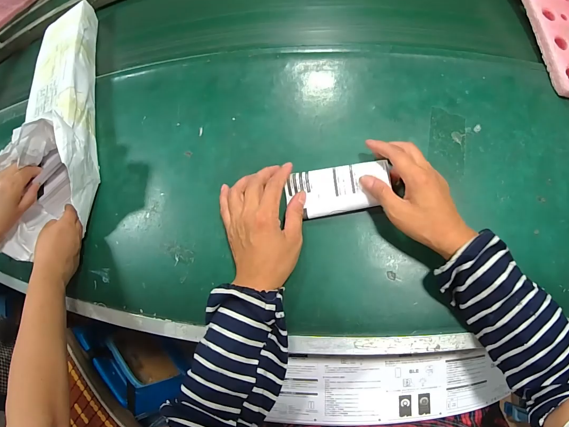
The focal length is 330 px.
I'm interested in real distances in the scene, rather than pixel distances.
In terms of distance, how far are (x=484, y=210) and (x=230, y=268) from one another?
31.3 cm

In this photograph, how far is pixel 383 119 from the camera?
1.295 ft

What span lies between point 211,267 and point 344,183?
186 millimetres

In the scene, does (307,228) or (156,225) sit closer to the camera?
(307,228)

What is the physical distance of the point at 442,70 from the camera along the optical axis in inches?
15.62

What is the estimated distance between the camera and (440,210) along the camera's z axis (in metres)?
0.29

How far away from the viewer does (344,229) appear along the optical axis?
364mm

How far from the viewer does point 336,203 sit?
35.8 cm

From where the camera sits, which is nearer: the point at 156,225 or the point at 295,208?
the point at 295,208

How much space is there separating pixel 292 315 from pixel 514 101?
0.42 metres

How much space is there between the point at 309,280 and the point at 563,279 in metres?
0.32

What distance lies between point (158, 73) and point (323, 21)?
0.29 m

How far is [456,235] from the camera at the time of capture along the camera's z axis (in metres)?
0.28

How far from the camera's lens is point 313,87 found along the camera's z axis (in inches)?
16.73

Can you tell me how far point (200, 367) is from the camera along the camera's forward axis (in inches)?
11.45

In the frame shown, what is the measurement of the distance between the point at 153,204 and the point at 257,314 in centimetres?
22.1

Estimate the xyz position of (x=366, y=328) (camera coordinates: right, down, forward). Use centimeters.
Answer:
(8.5, 12.7, 33.2)

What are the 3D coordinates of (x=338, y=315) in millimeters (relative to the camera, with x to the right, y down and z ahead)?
(55, 111, 341)

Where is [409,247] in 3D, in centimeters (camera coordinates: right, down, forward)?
(13.9, 3.9, 34.6)

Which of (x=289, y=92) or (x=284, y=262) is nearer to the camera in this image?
(x=284, y=262)

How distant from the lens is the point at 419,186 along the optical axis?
29.3 centimetres
